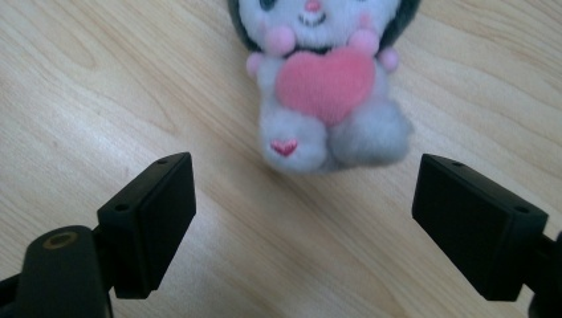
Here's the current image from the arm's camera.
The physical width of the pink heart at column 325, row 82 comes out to 28 mm.
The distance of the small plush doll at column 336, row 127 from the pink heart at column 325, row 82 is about 15 mm.
